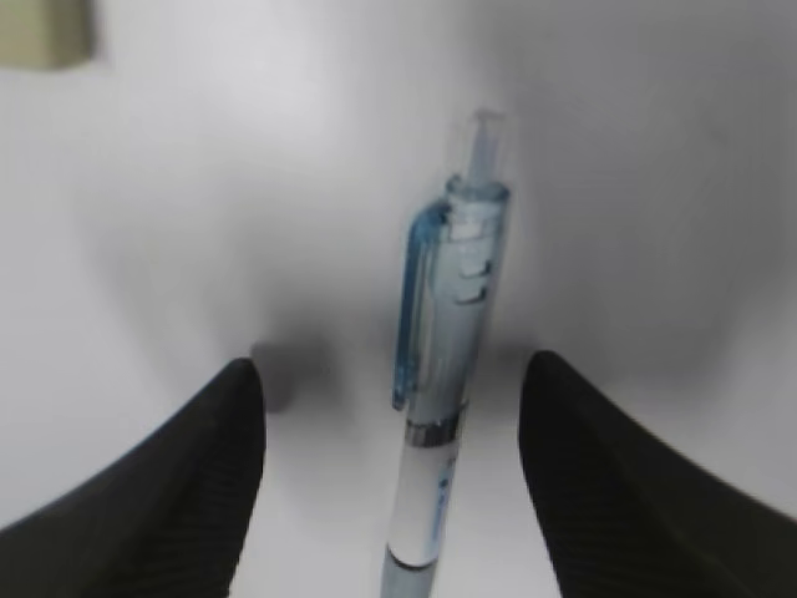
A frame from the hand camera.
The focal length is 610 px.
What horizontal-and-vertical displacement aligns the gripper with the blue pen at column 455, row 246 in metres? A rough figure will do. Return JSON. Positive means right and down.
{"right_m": 0.01, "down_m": -0.03}

